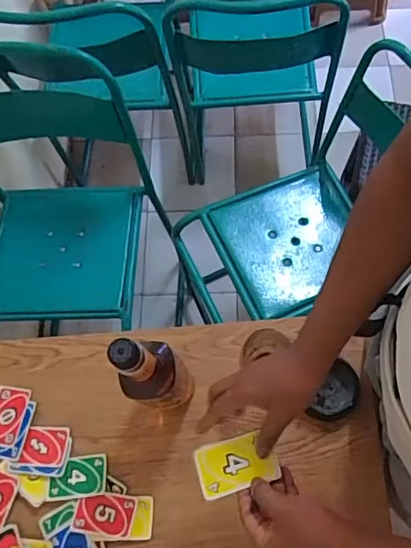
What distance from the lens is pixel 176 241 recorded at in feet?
4.04

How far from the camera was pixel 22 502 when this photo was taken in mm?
748

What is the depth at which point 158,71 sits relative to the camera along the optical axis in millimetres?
1174

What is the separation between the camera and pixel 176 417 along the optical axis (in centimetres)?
76.7

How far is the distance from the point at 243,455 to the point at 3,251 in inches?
32.26

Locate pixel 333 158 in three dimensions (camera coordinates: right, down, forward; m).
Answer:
(0.442, -0.399, 1.653)

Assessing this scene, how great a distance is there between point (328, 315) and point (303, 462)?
0.32 metres

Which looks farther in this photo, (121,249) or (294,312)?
(121,249)

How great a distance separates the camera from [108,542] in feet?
2.35

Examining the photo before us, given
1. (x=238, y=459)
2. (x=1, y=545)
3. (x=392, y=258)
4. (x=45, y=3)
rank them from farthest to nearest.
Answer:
(x=45, y=3) → (x=1, y=545) → (x=238, y=459) → (x=392, y=258)

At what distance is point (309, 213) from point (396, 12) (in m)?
1.22

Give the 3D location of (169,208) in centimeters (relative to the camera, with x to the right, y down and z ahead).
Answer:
(-11.4, -22.2, 168.1)

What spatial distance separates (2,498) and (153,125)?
49.09 inches

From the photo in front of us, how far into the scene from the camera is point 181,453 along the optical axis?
0.74 meters

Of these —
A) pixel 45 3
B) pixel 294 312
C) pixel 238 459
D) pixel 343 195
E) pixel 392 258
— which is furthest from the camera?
pixel 45 3

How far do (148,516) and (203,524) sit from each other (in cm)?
7.8

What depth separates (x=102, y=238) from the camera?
3.914ft

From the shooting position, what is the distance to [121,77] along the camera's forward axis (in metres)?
1.16

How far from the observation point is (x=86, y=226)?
1.19 metres

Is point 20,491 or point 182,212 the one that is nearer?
point 20,491

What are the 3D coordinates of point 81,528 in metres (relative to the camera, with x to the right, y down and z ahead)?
(-0.169, 0.355, 0.726)

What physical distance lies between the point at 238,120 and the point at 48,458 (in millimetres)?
1259
